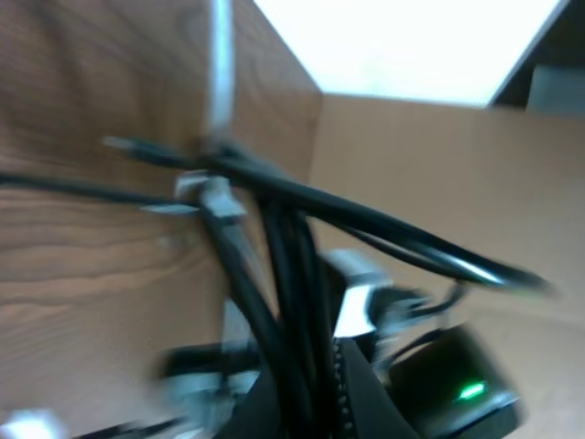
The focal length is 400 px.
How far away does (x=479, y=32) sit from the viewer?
0.502 meters

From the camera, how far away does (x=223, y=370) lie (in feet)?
0.649

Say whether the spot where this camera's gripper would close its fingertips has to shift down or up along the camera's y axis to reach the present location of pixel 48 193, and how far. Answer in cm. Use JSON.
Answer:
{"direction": "up", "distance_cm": 5.2}

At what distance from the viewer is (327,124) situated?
906mm

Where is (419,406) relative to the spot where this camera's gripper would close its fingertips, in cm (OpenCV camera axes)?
(7.6, 8.5, 15.1)

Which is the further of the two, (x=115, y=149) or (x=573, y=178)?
(x=573, y=178)

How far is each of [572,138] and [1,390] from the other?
3.048 ft

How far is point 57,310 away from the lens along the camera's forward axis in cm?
30.5

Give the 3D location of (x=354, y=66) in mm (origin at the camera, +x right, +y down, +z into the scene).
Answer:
(111, -275, 707)

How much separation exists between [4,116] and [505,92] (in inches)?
33.53

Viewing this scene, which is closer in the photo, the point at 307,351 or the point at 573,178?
the point at 307,351

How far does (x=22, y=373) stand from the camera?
287mm

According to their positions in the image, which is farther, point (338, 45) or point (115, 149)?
point (338, 45)

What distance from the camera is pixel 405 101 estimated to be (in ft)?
2.802

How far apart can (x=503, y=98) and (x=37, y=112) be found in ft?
2.735

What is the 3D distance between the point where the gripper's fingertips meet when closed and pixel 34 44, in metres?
0.270

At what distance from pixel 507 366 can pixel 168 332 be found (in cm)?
70.8

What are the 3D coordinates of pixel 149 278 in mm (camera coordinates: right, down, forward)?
(-144, 60, 409)

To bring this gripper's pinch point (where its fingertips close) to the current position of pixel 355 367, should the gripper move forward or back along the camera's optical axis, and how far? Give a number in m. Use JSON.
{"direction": "back", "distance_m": 0.019}

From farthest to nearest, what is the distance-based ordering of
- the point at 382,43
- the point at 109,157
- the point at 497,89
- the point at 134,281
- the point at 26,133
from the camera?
the point at 497,89 > the point at 382,43 > the point at 134,281 > the point at 109,157 > the point at 26,133

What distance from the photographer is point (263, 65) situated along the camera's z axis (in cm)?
58.2

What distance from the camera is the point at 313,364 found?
0.081 metres

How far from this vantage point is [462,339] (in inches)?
10.16

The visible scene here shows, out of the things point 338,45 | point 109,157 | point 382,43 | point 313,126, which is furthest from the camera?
point 313,126

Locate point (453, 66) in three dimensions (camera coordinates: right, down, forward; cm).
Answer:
(26.3, -24.9, 62.7)

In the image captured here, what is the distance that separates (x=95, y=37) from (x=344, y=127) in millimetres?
659

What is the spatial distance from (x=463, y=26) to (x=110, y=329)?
0.530 meters
